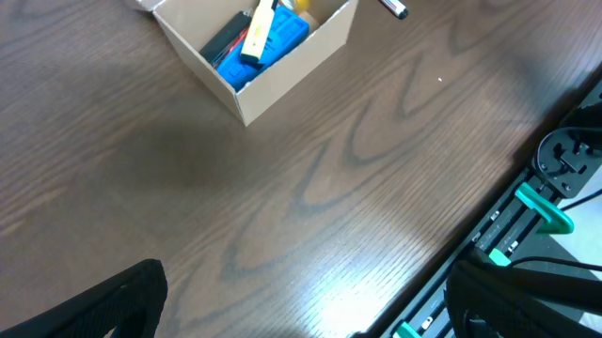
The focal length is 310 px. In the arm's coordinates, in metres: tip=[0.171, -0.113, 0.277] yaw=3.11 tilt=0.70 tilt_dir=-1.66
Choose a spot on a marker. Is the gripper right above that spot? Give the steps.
Marker: pixel (251, 52)
Spot straight below the gripper: (289, 253)
Error right in the image: about -0.054 m
Error up in the image: about 0.243 m
Image right, in the arm's axes = (cos(yaw), sin(yaw)) = (cos(3.11), sin(3.11)) = (-1.000, 0.032)
Image up, in the arm's axes = (-sin(yaw), cos(yaw)) = (-0.032, -1.000)
Move = error right * image right + error up * image up = -0.054 * (-1.000, 0.032) + 0.243 * (-0.032, -1.000) = (0.046, -0.245) m
Goal = tip + move = (0.171, -0.113) + (0.046, -0.245) = (0.217, -0.358) m
Distance to move = sqrt(0.046^2 + (-0.245)^2) = 0.249 m
Lined up (within 0.02 m)? 0.249 >= 0.02, so no
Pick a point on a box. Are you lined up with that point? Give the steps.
Box: pixel (191, 19)
Spot straight below the gripper: (289, 253)
Error right in the image: about -0.129 m
Error up in the image: about 0.280 m
Image right, in the arm's axes = (cos(yaw), sin(yaw)) = (cos(3.11), sin(3.11)) = (-1.000, 0.032)
Image up, in the arm's axes = (-sin(yaw), cos(yaw)) = (-0.032, -1.000)
Move = error right * image right + error up * image up = -0.129 * (-1.000, 0.032) + 0.280 * (-0.032, -1.000) = (0.120, -0.284) m
Goal = tip + move = (0.171, -0.113) + (0.120, -0.284) = (0.291, -0.397) m
Distance to move = sqrt(0.120^2 + (-0.284)^2) = 0.308 m
Lined up (within 0.02 m)? 0.308 >= 0.02, so no
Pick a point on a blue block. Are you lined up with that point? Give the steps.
Blue block: pixel (289, 29)
Spot straight below the gripper: (289, 253)
Error right in the image: about -0.007 m
Error up in the image: about 0.295 m
Image right, in the arm's axes = (cos(yaw), sin(yaw)) = (cos(3.11), sin(3.11)) = (-1.000, 0.032)
Image up, in the arm's axes = (-sin(yaw), cos(yaw)) = (-0.032, -1.000)
Move = error right * image right + error up * image up = -0.007 * (-1.000, 0.032) + 0.295 * (-0.032, -1.000) = (-0.002, -0.295) m
Goal = tip + move = (0.171, -0.113) + (-0.002, -0.295) = (0.169, -0.408) m
Distance to move = sqrt((-0.002)^2 + (-0.295)^2) = 0.295 m
Lined up (within 0.02 m)? 0.295 >= 0.02, so no
